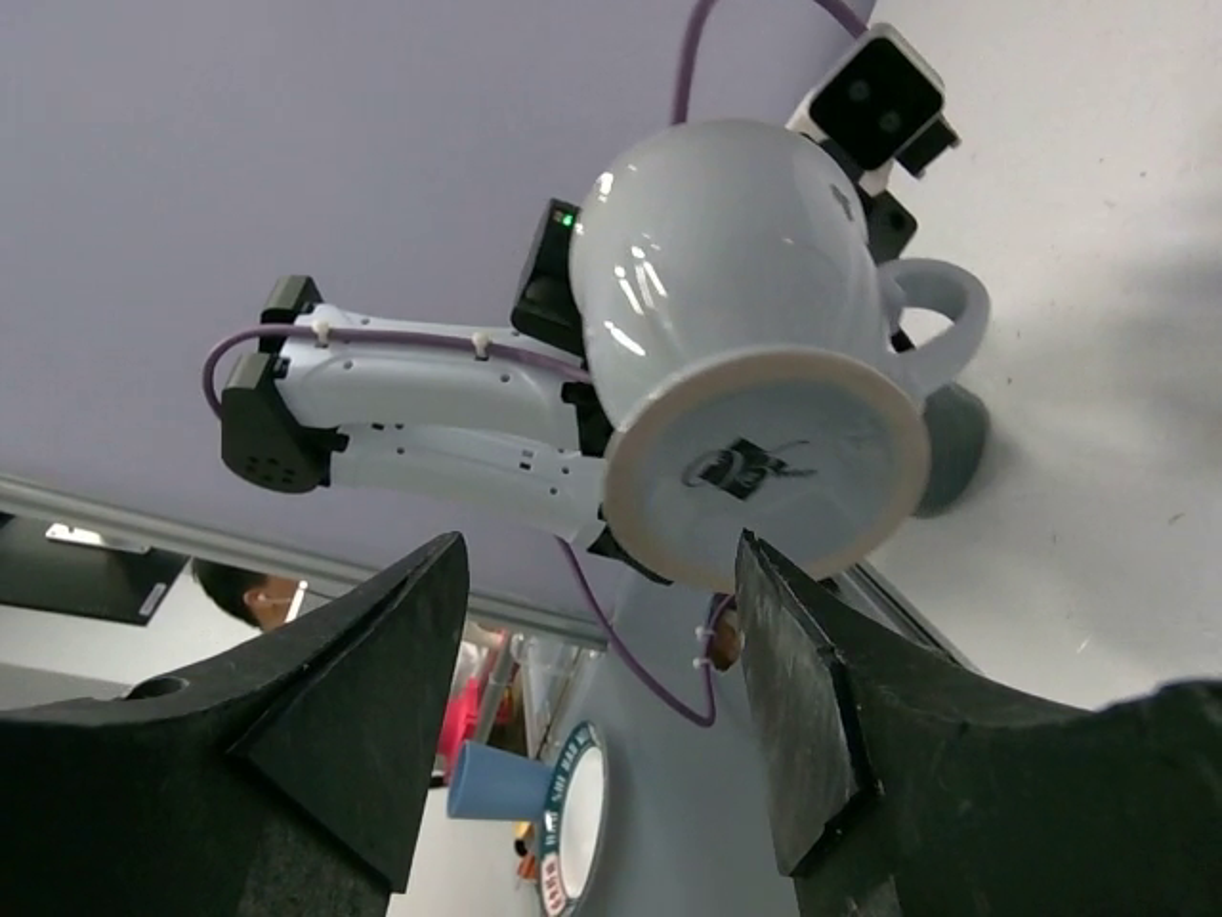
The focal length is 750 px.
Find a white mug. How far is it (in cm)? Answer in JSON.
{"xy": [739, 310], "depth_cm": 15.7}
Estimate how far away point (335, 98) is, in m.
0.718
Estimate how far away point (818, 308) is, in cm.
16.0
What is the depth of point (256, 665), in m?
0.081
